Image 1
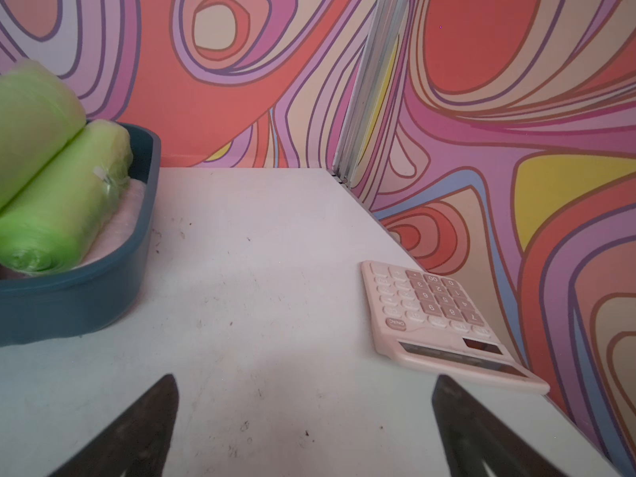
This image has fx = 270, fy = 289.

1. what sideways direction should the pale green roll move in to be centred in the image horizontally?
Right.
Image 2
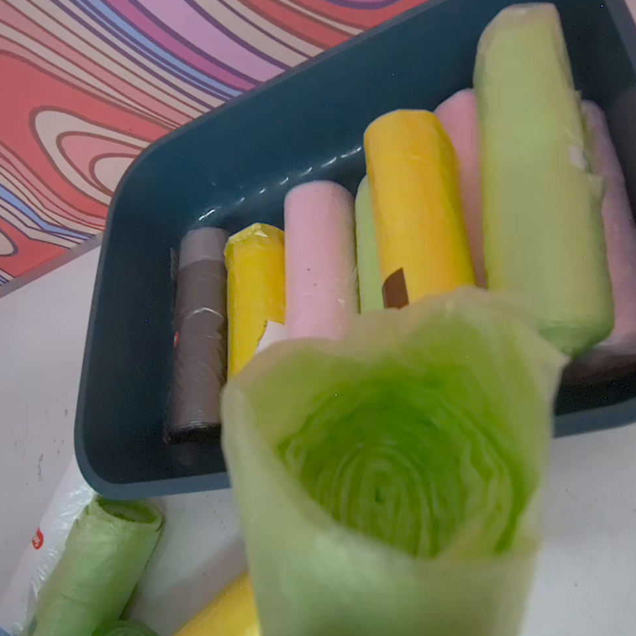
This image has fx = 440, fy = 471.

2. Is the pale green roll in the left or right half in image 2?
Right.
